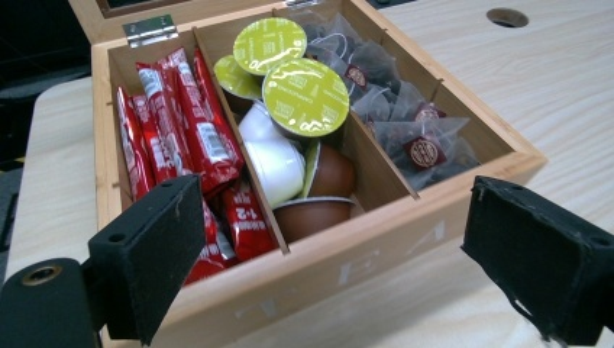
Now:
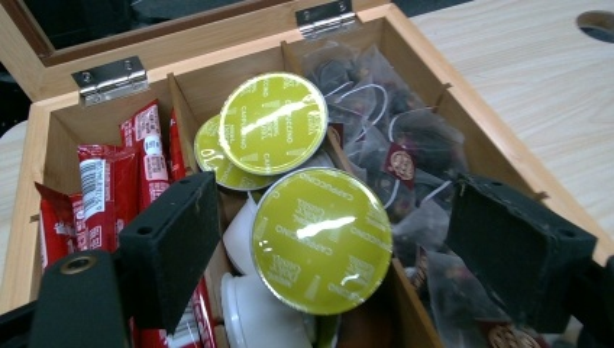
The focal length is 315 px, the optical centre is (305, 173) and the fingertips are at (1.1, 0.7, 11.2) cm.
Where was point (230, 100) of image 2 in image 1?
[241, 34]
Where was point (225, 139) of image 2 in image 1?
[238, 57]
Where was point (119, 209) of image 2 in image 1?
[170, 93]
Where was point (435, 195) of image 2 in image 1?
[379, 93]
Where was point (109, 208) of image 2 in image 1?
[164, 90]
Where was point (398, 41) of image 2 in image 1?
[354, 8]
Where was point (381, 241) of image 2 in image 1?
[342, 100]
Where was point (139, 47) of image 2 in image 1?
[171, 8]
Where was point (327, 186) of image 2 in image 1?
[308, 68]
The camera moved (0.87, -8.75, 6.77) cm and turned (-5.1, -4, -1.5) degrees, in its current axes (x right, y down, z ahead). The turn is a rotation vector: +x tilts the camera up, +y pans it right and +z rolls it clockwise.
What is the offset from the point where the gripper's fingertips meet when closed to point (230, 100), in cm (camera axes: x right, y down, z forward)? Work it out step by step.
Same point in image 1: (241, 34)
Lens distortion: small
With the camera's turn undone = (241, 34) rotated by (5.1, 4, 1.5) degrees = (265, -1)
Parallax in y = -1 − 100 = -101 px
Pixels from centre = -1 − 173 = -174 px
Depth = (focal length × move down − pixels from centre × move ahead) / parallax = (315 × (-8.75) − (-174) × 6.77) / (-101) = (-2756.25 − (-1177.98)) / (-101) = -1578.27 / (-101) = 15.6 cm
Right of the camera = (x − centre x) × depth / focal length = (230 − 305) × 15.6 / 315 = -3.7 cm
Down from the camera = (y − centre y) × depth / focal length = (100 − 173) × 15.6 / 315 = -3.6 cm
From the fingertips = (right, down, depth) − fingertips = (-3.7, -3.6, 15.6) − (1.1, 0.7, 11.2) = (-4.8, -4.3, 4.4) cm
If I closed now, would that point be between the fingertips? no
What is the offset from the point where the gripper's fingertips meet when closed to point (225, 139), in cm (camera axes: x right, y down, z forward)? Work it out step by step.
Same point in image 1: (238, 57)
Lens distortion: small
With the camera's turn undone = (238, 57) rotated by (5.1, 4, 1.5) degrees = (262, 24)
Parallax in y = 24 − 139 = -115 px
Pixels from centre = 24 − 173 = -149 px
Depth = (focal length × move down − pixels from centre × move ahead) / parallax = (315 × (-8.75) − (-149) × 6.77) / (-115) = (-2756.25 − (-1008.73)) / (-115) = -1747.52 / (-115) = 15.2 cm
Right of the camera = (x − centre x) × depth / focal length = (225 − 305) × 15.2 / 315 = -3.9 cm
Down from the camera = (y − centre y) × depth / focal length = (139 − 173) × 15.2 / 315 = -1.6 cm
From the fingertips = (right, down, depth) − fingertips = (-3.9, -1.6, 15.2) − (1.1, 0.7, 11.2) = (-5.0, -2.3, 4.0) cm
If I closed now, would that point be between the fingertips? no
